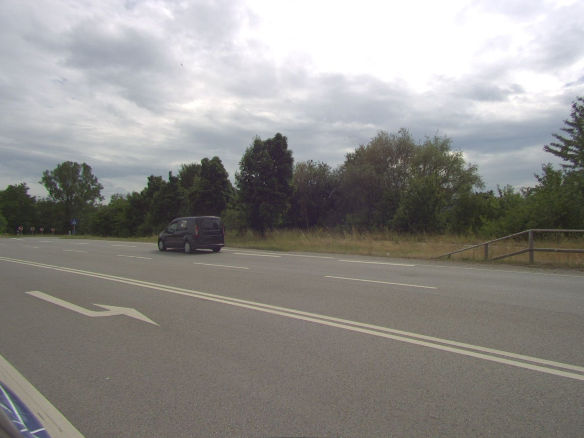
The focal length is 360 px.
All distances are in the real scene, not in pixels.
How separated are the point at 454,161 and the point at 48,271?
31231mm

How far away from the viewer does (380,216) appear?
30778mm

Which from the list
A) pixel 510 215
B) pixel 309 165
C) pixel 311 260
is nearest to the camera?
pixel 311 260

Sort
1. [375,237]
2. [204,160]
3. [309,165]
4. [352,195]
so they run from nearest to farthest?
[375,237]
[352,195]
[204,160]
[309,165]

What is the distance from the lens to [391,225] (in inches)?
1177

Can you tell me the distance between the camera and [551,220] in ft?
70.2

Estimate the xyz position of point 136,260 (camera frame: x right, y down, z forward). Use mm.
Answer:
(-6587, 1697, 15523)

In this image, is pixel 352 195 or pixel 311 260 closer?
pixel 311 260

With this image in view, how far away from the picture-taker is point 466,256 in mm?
14391

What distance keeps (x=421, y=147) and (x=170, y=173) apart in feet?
99.0

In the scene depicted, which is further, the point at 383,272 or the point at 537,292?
the point at 383,272

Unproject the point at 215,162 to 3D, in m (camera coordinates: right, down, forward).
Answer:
(-7.85, -5.58, 37.37)

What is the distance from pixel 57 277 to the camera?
10401mm

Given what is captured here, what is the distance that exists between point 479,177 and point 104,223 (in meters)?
52.9

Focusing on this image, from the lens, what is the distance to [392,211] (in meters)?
31.0

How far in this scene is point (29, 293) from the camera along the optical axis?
26.5 feet

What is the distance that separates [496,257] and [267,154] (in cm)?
1948

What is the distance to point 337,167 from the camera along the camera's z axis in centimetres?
3873

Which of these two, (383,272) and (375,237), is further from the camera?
(375,237)

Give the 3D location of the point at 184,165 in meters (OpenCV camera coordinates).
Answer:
(-18.69, -9.00, 63.85)

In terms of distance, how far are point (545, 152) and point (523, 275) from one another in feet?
44.0

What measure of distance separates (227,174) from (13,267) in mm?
25614

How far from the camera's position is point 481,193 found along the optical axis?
3240 centimetres
